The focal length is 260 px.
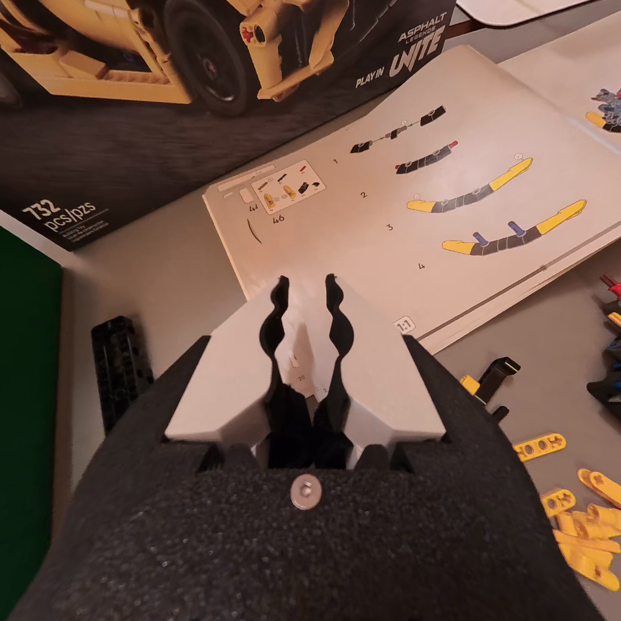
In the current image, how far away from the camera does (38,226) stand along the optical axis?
18.7cm

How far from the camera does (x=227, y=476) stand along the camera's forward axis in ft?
0.17

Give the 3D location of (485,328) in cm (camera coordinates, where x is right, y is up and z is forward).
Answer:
(11.4, -1.1, 17.0)

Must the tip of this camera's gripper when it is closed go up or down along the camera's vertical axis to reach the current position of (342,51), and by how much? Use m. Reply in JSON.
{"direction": "up", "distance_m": 0.186}

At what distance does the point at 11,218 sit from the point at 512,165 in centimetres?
40.9

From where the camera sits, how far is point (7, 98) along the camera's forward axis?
0.442ft

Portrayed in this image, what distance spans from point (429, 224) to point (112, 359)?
0.24 meters

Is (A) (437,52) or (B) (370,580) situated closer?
(B) (370,580)

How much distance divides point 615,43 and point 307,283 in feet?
1.25

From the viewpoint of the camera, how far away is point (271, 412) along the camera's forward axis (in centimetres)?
7.0

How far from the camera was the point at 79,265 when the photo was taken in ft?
0.70

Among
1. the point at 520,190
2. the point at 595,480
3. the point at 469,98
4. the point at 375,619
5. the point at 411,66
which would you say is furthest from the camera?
the point at 411,66

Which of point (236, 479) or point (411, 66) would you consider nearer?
point (236, 479)

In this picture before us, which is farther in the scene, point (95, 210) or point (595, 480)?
point (95, 210)

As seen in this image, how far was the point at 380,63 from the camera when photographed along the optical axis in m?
0.23

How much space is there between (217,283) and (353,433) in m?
0.16

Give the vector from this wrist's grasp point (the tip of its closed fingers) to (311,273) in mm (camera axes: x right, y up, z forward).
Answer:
(1, 13, 39)

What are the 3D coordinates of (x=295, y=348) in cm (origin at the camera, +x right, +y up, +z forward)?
(-1.0, -2.5, 17.4)

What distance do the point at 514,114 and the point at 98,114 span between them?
0.28 meters

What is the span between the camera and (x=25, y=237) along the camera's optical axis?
22.5 centimetres

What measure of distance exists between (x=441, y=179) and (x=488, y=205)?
3.8cm

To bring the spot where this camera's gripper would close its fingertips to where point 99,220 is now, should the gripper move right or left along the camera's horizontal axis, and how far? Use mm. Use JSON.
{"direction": "left", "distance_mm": 167}

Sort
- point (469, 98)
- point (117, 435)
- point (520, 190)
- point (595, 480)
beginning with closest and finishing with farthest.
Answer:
1. point (117, 435)
2. point (595, 480)
3. point (520, 190)
4. point (469, 98)

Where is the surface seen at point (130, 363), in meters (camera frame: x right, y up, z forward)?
(-0.115, -0.034, 0.167)

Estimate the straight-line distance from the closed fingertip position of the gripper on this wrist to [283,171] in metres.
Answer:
0.13

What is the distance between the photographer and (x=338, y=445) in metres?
0.15

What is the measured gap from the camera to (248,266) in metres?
0.20
